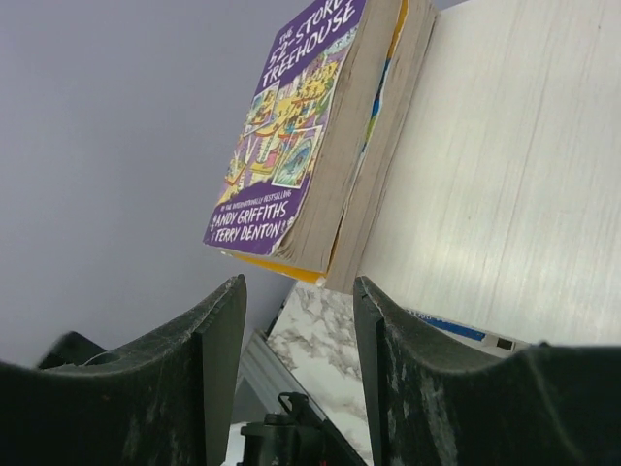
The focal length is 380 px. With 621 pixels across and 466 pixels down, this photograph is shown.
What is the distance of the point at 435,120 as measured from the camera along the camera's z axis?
0.736 ft

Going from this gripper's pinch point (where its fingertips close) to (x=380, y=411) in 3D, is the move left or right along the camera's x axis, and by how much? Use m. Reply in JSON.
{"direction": "right", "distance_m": 0.022}

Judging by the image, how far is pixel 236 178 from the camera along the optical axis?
0.293 meters

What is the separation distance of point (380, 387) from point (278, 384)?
71.6 centimetres

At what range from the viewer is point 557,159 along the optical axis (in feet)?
0.545

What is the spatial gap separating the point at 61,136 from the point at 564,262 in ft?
2.062

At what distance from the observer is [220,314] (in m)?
0.110

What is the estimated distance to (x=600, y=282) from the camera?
0.461 ft

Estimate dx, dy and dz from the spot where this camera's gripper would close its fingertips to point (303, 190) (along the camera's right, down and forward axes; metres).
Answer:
(0.000, -0.044, 0.062)

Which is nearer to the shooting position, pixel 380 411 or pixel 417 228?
pixel 380 411

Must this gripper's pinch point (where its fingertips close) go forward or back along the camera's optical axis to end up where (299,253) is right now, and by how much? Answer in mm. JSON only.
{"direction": "forward", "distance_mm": 56}

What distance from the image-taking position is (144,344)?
85 mm

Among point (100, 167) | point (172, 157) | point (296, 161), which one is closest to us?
point (296, 161)

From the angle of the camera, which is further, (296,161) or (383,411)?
(296,161)

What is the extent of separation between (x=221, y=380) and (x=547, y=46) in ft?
0.695

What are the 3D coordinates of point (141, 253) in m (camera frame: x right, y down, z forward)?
(-0.299, 0.031, 0.657)

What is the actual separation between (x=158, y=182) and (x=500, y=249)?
0.584 metres

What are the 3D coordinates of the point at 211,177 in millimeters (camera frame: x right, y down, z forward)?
(-183, -105, 680)

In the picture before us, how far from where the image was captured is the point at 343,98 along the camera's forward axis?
220 mm

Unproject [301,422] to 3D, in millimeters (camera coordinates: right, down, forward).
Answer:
(-21, 322, 651)

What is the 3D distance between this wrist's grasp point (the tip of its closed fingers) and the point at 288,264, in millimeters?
63

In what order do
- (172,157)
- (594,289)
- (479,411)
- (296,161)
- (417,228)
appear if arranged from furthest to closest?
(172,157)
(296,161)
(417,228)
(594,289)
(479,411)

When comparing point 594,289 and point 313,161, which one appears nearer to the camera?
point 594,289

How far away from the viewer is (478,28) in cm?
22.2

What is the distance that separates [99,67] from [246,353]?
2.033ft

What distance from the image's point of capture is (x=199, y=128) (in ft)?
2.109

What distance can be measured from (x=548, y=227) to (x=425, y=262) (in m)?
0.059
